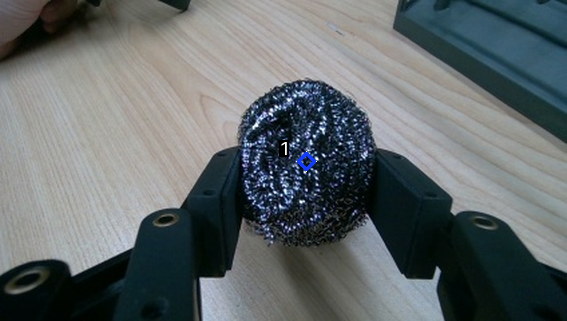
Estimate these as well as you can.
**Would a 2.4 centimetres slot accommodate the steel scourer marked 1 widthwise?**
no

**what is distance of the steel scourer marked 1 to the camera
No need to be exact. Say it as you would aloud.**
nine centimetres

